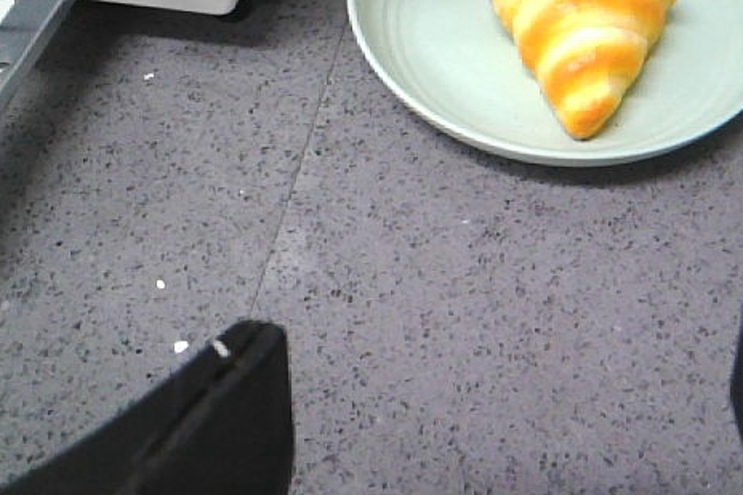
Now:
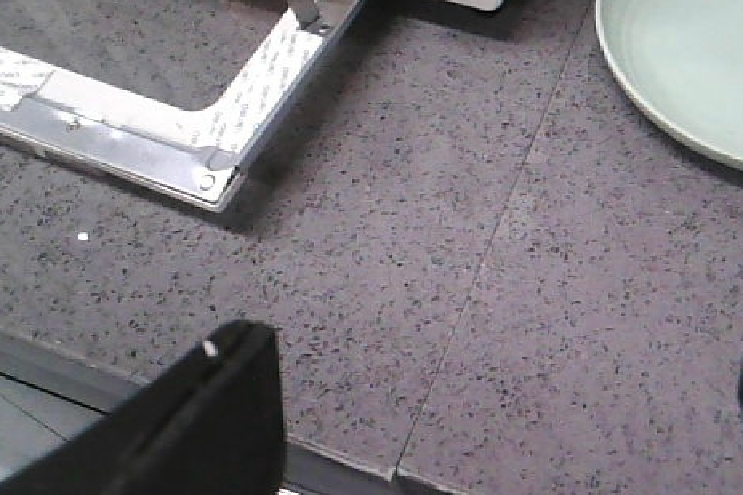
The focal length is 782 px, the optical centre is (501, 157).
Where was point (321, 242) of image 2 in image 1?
[30, 342]
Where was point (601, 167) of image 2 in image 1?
[384, 181]
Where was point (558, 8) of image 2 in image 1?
[319, 0]
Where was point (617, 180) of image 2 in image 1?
[404, 193]
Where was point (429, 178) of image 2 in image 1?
[172, 232]
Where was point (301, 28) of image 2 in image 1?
out of view
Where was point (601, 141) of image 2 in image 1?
[382, 151]
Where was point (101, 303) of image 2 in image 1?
out of view
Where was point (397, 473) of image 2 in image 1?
out of view
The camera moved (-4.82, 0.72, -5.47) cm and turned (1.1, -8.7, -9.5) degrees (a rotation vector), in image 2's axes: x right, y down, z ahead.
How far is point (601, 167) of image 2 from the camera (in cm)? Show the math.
In image 1: (384, 181)
Lens distortion: small
Without the rotation = (384, 181) rotated by (-1.1, 8.7, 9.5) degrees = (499, 186)
Disparity in x = 499 − 601 = -102 px
Pixels from centre = 499 − 501 = -2 px
Depth = (focal length × move right − pixels from centre × move ahead) ÷ disparity = (782 × (-4.82) − (-2) × (-5.47)) ÷ (-102) = (-3769.24 − 10.94) ÷ (-102) = -3780.18 ÷ (-102) = 37.1 cm
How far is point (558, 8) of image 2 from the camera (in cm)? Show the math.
In image 1: (319, 0)
Lens distortion: small
Without the rotation = (319, 0) rotated by (-1.1, 8.7, 9.5) degrees = (467, 1)
Disparity in x = 467 − 558 = -91 px
Pixels from centre = 467 − 501 = -34 px
Depth = (focal length × move right − pixels from centre × move ahead) ÷ disparity = (782 × (-4.82) − (-34) × (-5.47)) ÷ (-91) = (-3769.24 − 185.98) ÷ (-91) = -3955.22 ÷ (-91) = 43.5 cm
